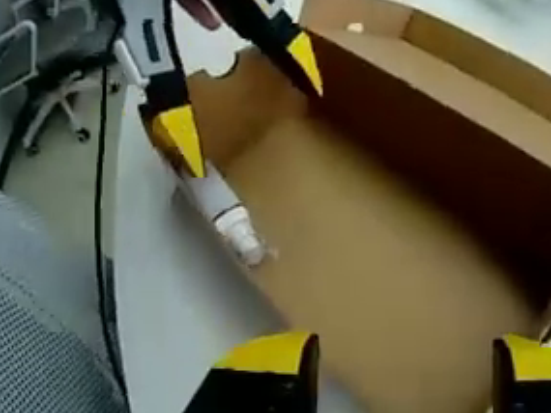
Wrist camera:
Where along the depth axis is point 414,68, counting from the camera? Depth: 30.6 centimetres.
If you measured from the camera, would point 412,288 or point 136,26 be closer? Going with point 136,26.
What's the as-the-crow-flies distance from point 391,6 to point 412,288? ~28.9 centimetres
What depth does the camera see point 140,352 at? 26.7 centimetres, roughly.
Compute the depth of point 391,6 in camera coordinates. Approximately 37.3 centimetres.
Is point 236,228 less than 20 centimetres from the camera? Nope
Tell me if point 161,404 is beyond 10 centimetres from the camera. Yep
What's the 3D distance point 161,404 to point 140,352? It comes to 4.1 centimetres.
